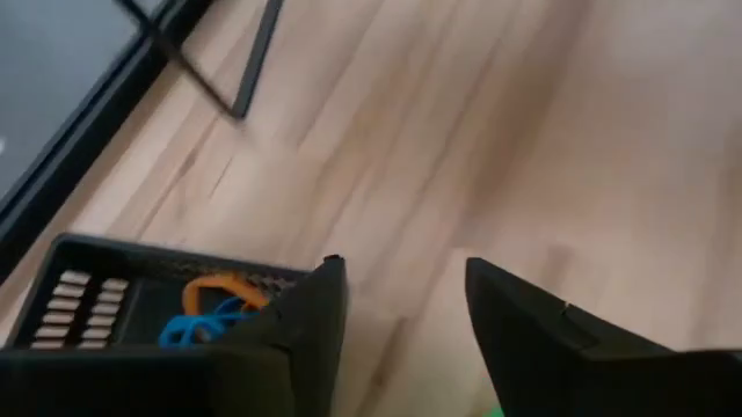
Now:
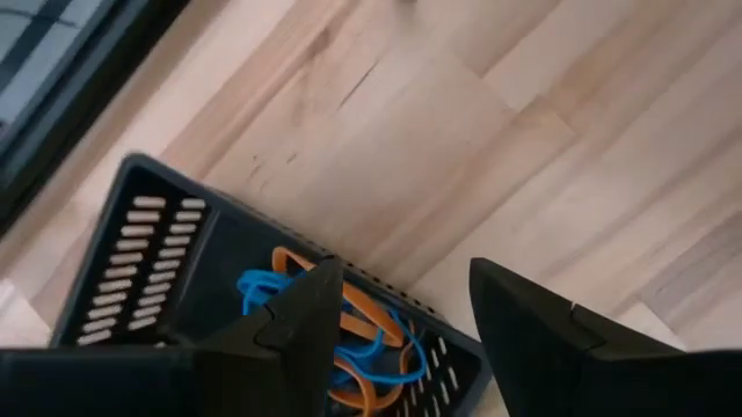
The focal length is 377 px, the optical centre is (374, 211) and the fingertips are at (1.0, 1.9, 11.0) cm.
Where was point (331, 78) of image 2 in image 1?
[198, 183]
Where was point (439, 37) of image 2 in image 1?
[266, 136]
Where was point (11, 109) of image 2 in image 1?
out of view
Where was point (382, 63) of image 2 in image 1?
[233, 161]
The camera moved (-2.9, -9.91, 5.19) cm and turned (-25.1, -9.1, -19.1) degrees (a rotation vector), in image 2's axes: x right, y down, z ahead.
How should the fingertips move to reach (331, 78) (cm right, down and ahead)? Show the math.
Same point in image 1: (198, 183)
Lens distortion: small
With the camera's turn undone = (198, 183) rotated by (25.1, 9.1, 19.1) degrees = (293, -47)
Shift in y = -47 − 78 = -125 px
Pixels from centre = -47 − 211 = -258 px
Depth = (focal length × move down − pixels from centre × move ahead) ÷ shift = (377 × (-9.91) − (-258) × 5.19) ÷ (-125) = (-3736.07 − (-1339.02)) ÷ (-125) = -2397.05 ÷ (-125) = 19.2 cm
Right of the camera = (x − centre x) × depth ÷ focal length = (331 − 374) × 19.2 ÷ 377 = -2.2 cm
Down from the camera = (y − centre y) × depth ÷ focal length = (78 − 211) × 19.2 ÷ 377 = -6.8 cm
From the fingertips = (right, down, depth) − fingertips = (-2.2, -6.8, 19.2) − (1.0, 1.9, 11.0) = (-3.2, -8.7, 8.2) cm
Between the fingers? no
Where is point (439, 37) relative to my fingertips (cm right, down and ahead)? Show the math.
Same point in image 1: (266, 136)
Lens distortion: small
With the camera's turn undone = (266, 136) rotated by (25.1, 9.1, 19.1) degrees = (378, -88)
Shift in y = -88 − 37 = -125 px
Pixels from centre = -88 − 211 = -299 px
Depth = (focal length × move down − pixels from centre × move ahead) ÷ shift = (377 × (-9.91) − (-299) × 5.19) ÷ (-125) = (-3736.07 − (-1551.81)) ÷ (-125) = -2184.26 ÷ (-125) = 17.5 cm
Right of the camera = (x − centre x) × depth ÷ focal length = (439 − 374) × 17.5 ÷ 377 = 3.0 cm
Down from the camera = (y − centre y) × depth ÷ focal length = (37 − 211) × 17.5 ÷ 377 = -8.1 cm
From the fingertips = (right, down, depth) − fingertips = (3.0, -8.1, 17.5) − (1.0, 1.9, 11.0) = (2.0, -10.0, 6.5) cm
Between the fingers? no
